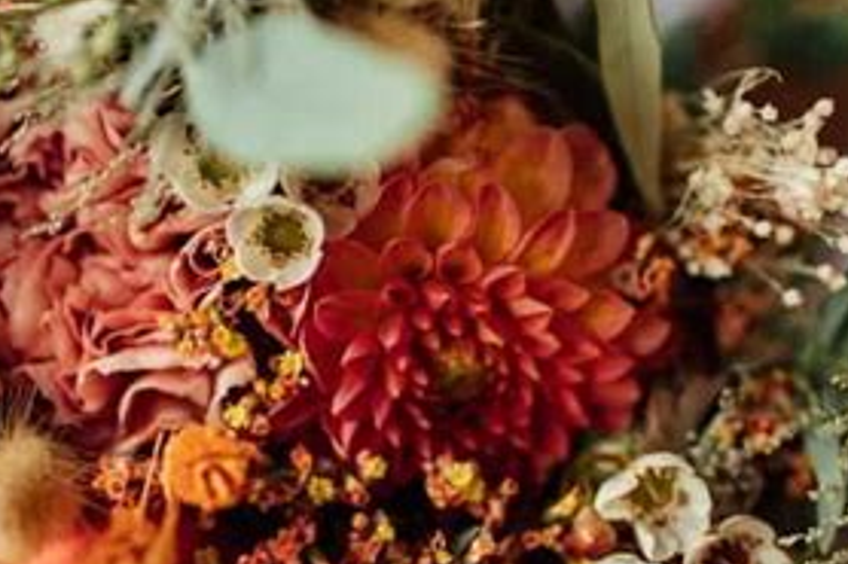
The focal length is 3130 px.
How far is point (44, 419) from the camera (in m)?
0.432
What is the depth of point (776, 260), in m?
0.460
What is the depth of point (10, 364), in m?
0.432
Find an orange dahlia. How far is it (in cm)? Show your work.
Pixel: (483, 303)
Edges: (379, 467), (593, 135)
Span in pixels = √((593 − 379)² + (467 − 135)²) = 395 px
Actual span ≈ 5.4 cm
Distance from the camera = focal length × actual span / span in pixels = 3130 × 5.4 / 395 = 42.8 cm
